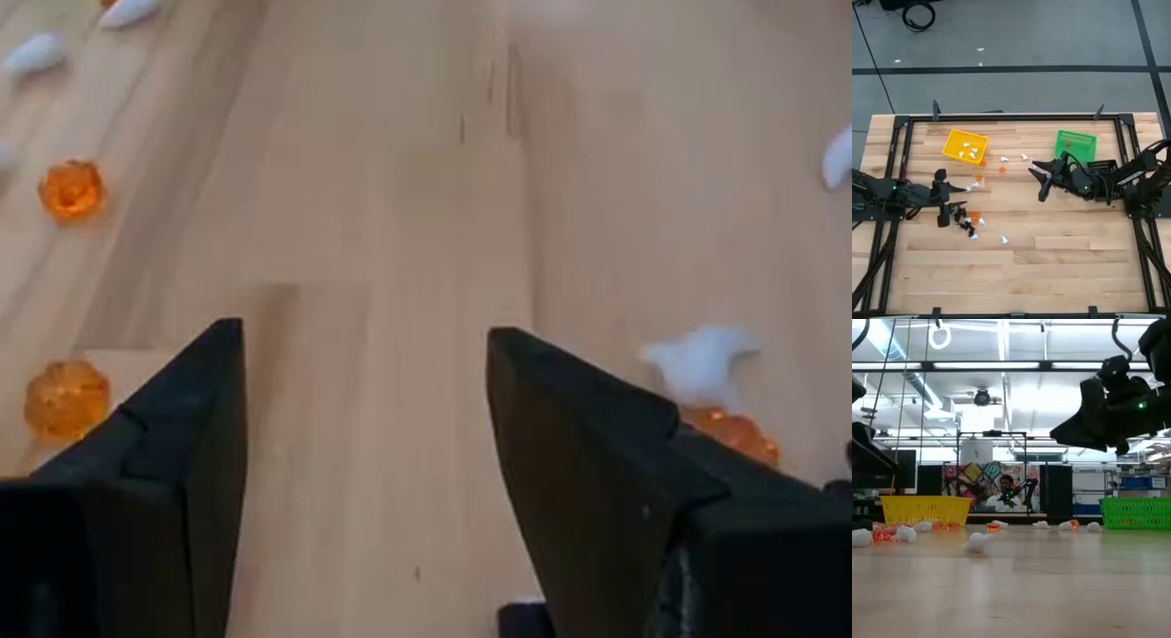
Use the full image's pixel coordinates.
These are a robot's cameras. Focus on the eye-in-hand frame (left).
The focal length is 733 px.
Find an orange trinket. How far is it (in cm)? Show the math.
Pixel: (68, 397)
Endpoints: (34, 432), (98, 369)
Apparent size = √((98 − 34)² + (432 − 369)²) = 90 px
Physical size ≈ 2.3 cm
Depth = focal length × physical size ÷ apparent size = 733 × 2.3 ÷ 90 = 18.7 cm
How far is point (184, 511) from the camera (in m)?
0.064
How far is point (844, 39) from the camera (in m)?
0.266
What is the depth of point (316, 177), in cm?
26.1
